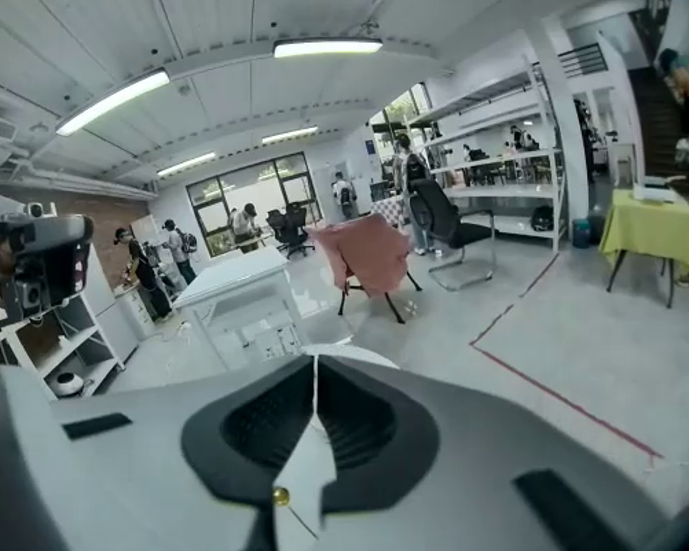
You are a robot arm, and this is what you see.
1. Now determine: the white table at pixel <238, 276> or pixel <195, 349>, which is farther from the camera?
Pixel <195, 349>
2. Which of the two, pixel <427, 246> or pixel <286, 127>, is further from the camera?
Pixel <286, 127>
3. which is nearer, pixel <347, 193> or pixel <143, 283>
Pixel <143, 283>
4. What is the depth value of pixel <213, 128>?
243 cm
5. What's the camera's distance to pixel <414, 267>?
225 cm
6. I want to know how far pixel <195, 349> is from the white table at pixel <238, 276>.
131 cm
